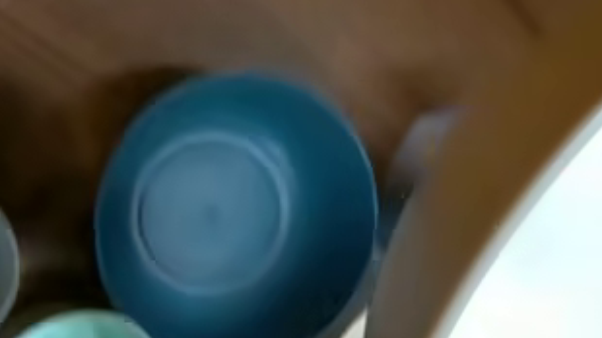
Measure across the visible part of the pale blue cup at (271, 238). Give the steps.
Real span ≈ 15.8 cm
Endpoints: (115, 152), (356, 286)
Apparent span = √((356 − 115)² + (286 − 152)²) = 276 px
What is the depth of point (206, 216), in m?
0.403
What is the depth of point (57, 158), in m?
0.353
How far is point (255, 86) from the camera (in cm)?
38.8
